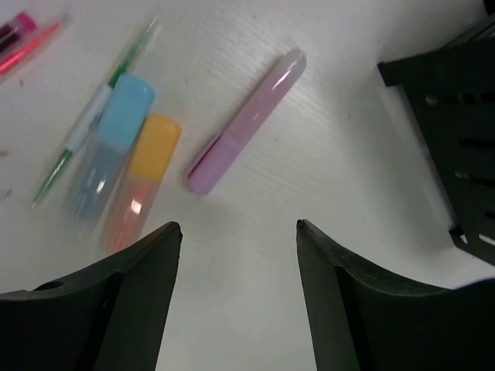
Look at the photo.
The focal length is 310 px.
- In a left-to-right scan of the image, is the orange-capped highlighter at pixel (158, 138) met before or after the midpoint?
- Before.
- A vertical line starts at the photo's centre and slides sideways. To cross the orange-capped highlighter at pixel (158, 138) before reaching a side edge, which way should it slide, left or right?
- Left.
